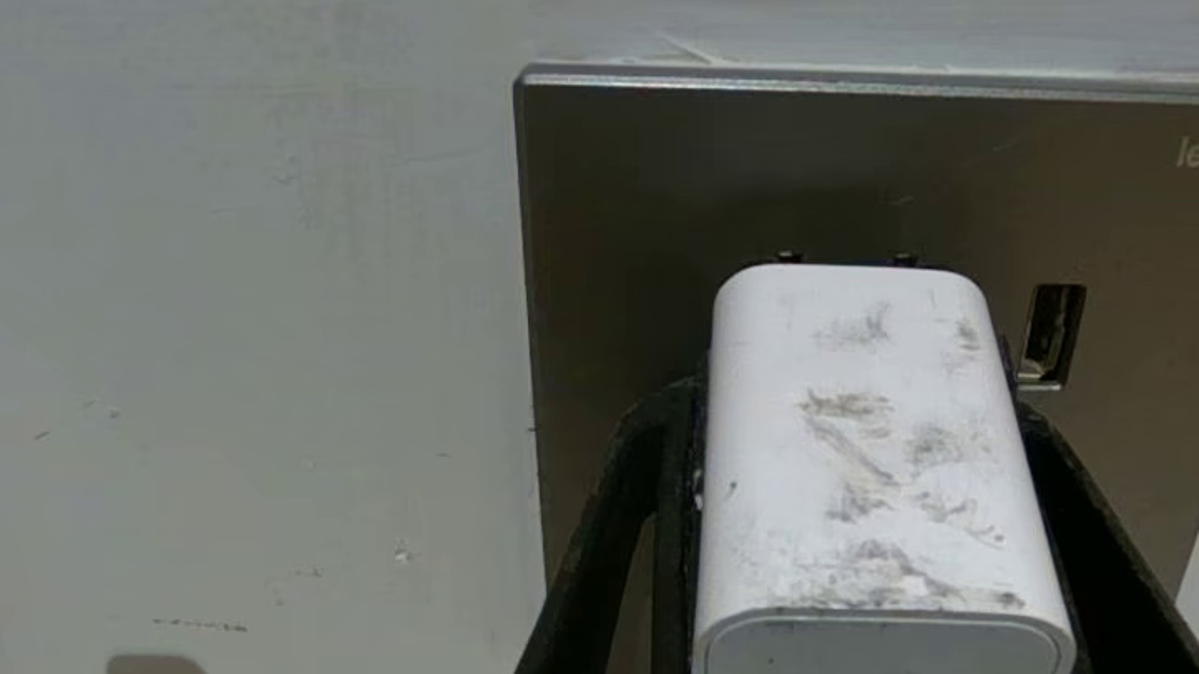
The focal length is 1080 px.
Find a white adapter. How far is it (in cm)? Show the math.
Pixel: (874, 560)
Endpoints: (697, 594), (1067, 608)
Apparent size = √((1067 - 697)² + (608 - 594)²) = 370 px
Physical size ≈ 2.9 cm
Distance = focal length · physical size / apparent size = 1080 · 2.9 / 370 = 8.5 cm
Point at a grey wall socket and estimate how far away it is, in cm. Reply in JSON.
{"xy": [924, 193], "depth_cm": 12.1}
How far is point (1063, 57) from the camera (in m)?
0.123
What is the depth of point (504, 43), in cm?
11.9
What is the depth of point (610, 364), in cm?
13.1
